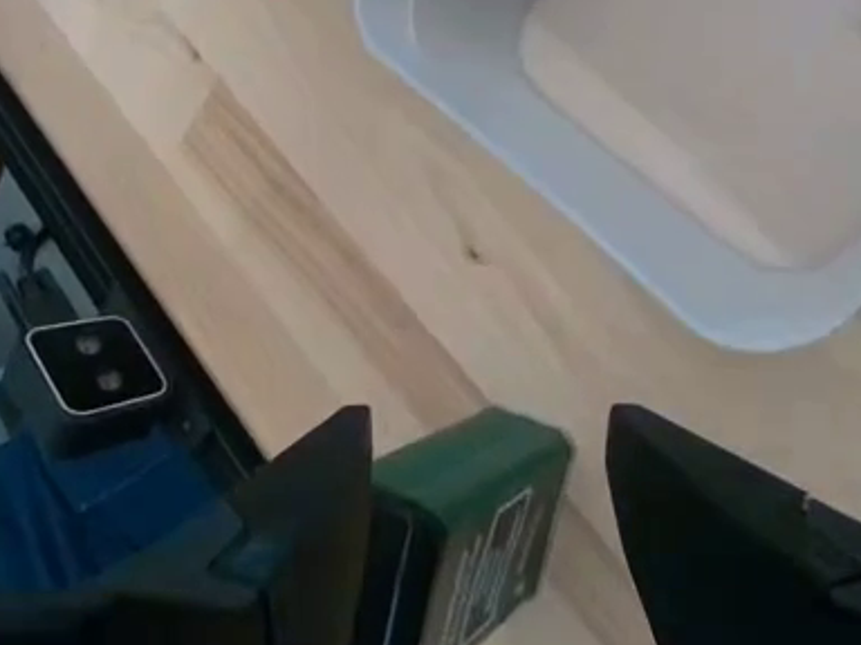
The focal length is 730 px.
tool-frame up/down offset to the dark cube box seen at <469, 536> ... 0.05 m down.
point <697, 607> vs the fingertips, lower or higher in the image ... Lower.
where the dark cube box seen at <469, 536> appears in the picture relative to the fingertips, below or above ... Below.
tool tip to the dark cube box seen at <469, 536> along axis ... 0.04 m.
